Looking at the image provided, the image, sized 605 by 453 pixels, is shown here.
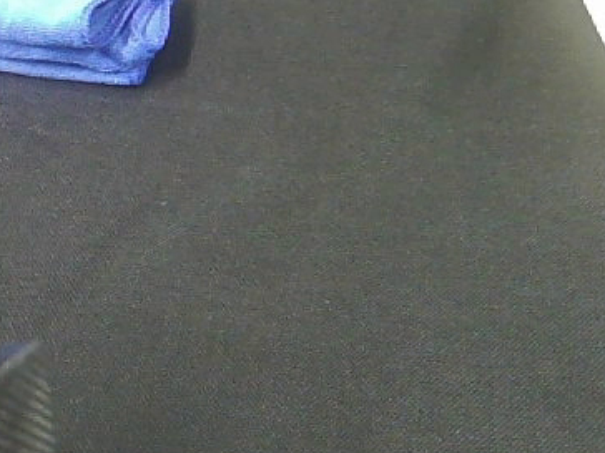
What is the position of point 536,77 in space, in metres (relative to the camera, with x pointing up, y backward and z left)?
(0.089, -0.482, -0.138)

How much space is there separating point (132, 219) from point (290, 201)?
0.08 metres

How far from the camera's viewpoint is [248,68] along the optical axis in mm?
495

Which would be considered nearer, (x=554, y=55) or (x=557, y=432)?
(x=557, y=432)

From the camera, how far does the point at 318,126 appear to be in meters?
0.47

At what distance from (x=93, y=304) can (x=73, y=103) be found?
0.13 m

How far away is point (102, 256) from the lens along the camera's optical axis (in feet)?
1.39

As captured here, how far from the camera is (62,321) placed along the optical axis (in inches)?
15.91

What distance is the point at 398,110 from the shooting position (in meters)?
0.47

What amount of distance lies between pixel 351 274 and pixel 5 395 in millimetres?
309

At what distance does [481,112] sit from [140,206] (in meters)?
0.20

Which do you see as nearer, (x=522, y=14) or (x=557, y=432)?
(x=557, y=432)

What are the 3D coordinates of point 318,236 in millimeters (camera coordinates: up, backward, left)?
(-5, -425, -8)

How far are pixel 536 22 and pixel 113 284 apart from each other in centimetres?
30.0

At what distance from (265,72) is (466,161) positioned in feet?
0.44

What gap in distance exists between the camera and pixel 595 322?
389 mm

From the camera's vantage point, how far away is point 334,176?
44.7 cm

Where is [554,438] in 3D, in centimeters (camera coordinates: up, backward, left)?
(-9.1, -35.8, -10.8)

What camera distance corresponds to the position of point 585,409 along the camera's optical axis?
365 mm

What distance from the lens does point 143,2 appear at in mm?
499
